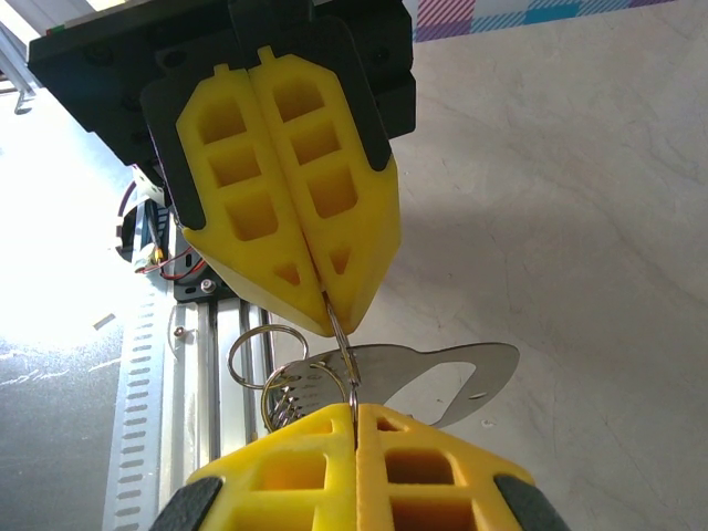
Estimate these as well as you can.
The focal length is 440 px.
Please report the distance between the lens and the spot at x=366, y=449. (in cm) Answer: ~7.1 cm
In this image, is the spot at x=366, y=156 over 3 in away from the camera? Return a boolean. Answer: True
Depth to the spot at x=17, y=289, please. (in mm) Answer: ~433 mm
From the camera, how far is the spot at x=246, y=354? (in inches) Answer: ~15.2 in
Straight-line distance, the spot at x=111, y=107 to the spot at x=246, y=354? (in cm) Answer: ~29.6 cm
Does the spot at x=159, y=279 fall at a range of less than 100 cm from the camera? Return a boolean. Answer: True
